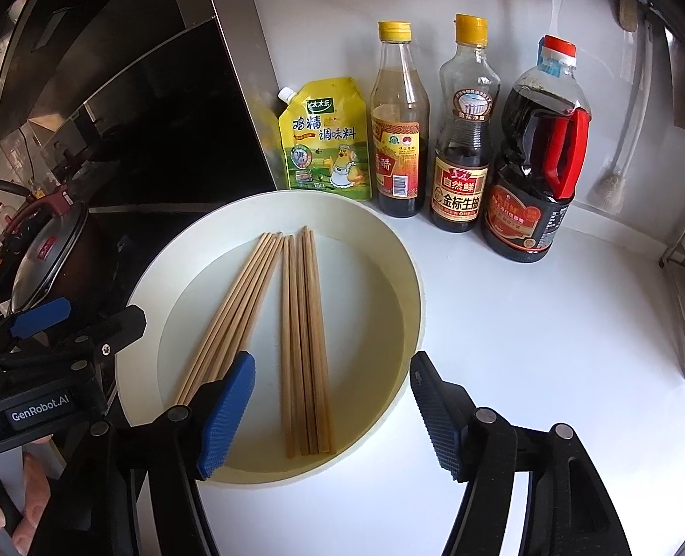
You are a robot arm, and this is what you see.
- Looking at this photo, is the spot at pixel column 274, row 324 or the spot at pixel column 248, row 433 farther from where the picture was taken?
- The spot at pixel column 274, row 324
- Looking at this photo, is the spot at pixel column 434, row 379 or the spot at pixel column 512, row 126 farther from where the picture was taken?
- The spot at pixel column 512, row 126
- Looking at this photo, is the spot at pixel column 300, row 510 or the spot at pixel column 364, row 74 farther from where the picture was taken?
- The spot at pixel column 364, row 74
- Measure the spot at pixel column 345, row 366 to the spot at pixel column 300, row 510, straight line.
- 0.14 m
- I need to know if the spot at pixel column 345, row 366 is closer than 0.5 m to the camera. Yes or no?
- Yes
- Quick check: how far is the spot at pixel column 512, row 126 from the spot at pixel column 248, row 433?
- 0.36 m
